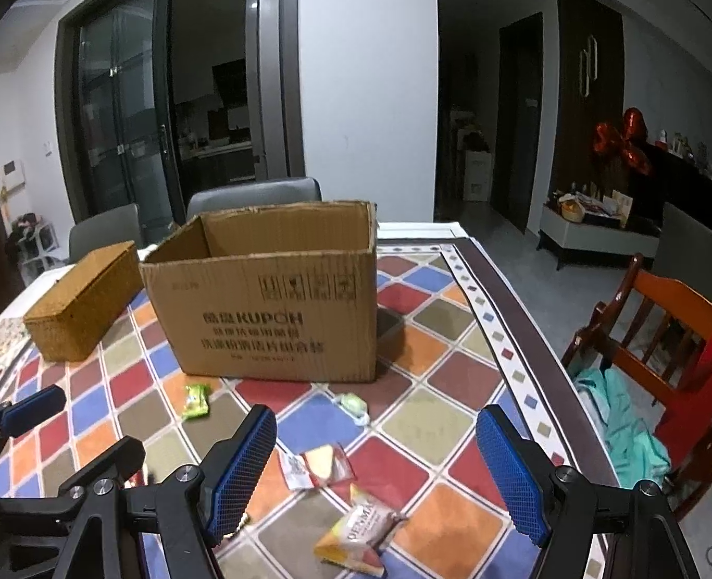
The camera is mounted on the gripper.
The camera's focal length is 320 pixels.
Where along the depth axis is the spot at x=537, y=499, counting from the camera?
A. 37 mm
B. 59 mm
C. 23 mm
D. 15 mm
B. 59 mm
What's the camera depth reading for the green packet at x=196, y=401?
A. 201 mm
B. 637 mm
C. 295 mm
D. 433 mm
C. 295 mm
Find the depth of the orange packet at x=361, y=531.
A. 316 mm
B. 169 mm
B. 169 mm
Would the spot at x=561, y=228 be more than 1000 mm from the camera in this shot?
A. Yes
B. No
A. Yes
When you look at this photo, can you tell me which of the two, the spot at x=252, y=73 or the spot at x=310, y=524, is positioned farther away from the camera that took it?
A. the spot at x=252, y=73
B. the spot at x=310, y=524
A. the spot at x=252, y=73
